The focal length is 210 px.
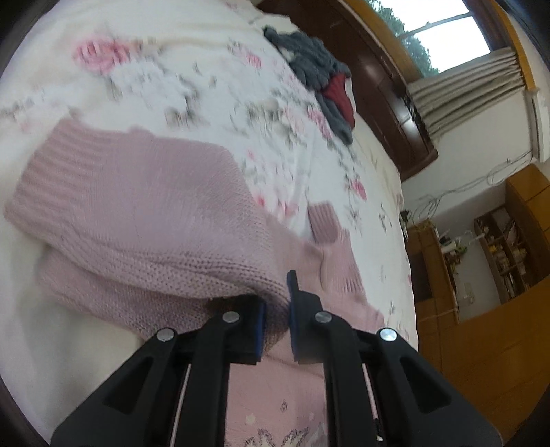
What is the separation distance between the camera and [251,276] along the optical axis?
8.5 centimetres

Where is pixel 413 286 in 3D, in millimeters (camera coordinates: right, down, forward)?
(1335, 579, 1679)

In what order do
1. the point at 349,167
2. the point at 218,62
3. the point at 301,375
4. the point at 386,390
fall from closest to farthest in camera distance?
the point at 386,390
the point at 301,375
the point at 218,62
the point at 349,167

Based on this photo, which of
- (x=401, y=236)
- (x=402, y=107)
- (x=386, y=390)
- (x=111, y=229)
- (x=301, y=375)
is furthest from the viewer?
(x=402, y=107)

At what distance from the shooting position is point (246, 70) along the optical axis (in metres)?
0.383

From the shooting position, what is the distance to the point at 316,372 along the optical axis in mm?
224

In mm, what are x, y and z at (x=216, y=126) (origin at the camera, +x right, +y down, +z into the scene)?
(-81, -135, 255)

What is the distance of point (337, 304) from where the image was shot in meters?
0.314

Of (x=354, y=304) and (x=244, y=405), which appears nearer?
(x=244, y=405)

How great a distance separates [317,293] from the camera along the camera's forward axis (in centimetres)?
28.6

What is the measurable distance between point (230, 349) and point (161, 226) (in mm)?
64

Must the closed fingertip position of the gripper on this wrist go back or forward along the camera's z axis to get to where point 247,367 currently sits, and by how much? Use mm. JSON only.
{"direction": "forward", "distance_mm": 33}

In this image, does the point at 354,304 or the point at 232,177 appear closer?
the point at 232,177

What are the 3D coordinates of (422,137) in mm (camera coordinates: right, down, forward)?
(1200, -731, 1311)

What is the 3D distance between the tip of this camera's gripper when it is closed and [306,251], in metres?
0.153

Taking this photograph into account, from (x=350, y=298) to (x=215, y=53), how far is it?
1.816 ft

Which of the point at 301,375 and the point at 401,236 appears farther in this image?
the point at 401,236

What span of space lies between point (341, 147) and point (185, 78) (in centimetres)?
59.3

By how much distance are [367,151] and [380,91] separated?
24.15 inches

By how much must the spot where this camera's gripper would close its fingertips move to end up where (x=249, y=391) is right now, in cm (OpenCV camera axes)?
(-2.5, 11.8, 2.1)

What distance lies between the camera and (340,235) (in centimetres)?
31.5

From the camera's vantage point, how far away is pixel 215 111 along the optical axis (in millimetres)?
263

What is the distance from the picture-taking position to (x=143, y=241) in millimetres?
81

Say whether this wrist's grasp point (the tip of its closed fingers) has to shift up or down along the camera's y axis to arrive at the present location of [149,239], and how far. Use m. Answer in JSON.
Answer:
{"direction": "up", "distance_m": 0.029}

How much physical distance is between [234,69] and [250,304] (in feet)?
1.496

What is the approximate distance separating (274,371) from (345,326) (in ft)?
0.537

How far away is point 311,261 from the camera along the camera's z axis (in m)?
0.282
